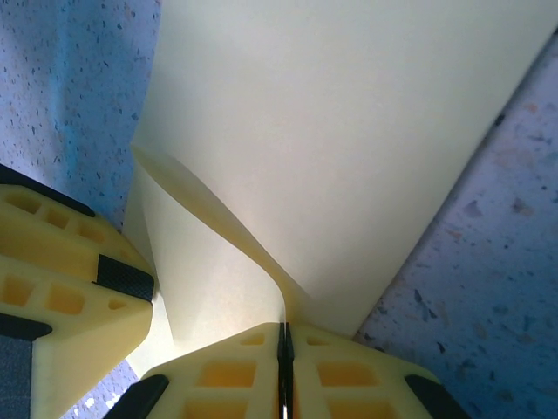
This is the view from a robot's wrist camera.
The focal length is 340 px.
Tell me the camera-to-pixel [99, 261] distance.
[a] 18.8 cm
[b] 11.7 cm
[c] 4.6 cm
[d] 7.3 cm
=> [b]
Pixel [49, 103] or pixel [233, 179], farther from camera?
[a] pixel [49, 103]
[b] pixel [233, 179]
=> [a]
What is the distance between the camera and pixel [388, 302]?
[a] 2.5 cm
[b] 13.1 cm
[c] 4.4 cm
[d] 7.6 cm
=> [d]
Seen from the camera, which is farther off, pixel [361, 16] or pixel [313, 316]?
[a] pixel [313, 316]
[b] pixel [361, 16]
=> [a]
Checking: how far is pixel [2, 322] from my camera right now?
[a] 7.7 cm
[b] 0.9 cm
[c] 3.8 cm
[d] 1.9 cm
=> [a]
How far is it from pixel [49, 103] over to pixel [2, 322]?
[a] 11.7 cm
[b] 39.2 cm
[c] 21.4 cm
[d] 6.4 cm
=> [a]
